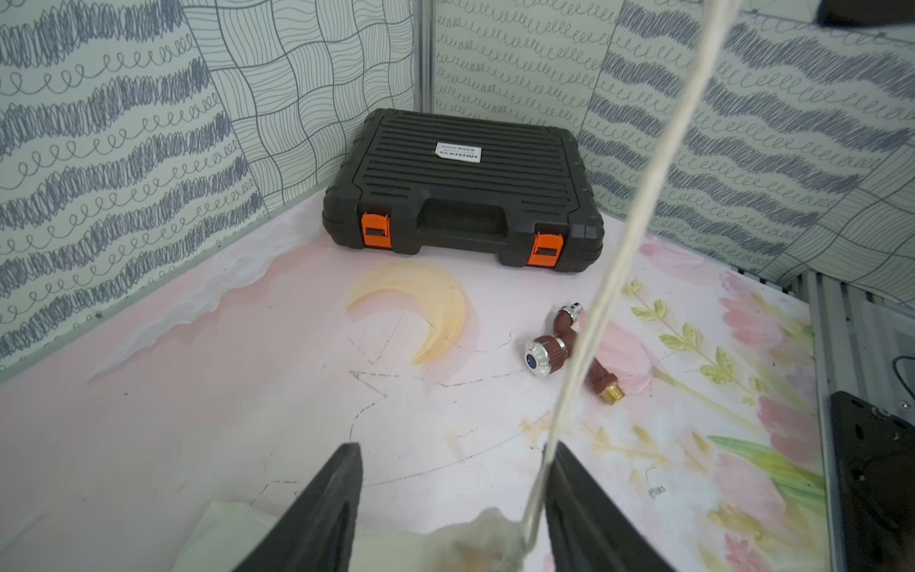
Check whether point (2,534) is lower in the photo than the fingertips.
Yes
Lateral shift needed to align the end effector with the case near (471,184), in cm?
Right 2.7 cm
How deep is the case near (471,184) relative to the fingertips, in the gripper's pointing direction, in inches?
15.4 in
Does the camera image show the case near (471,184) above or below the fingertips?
Above
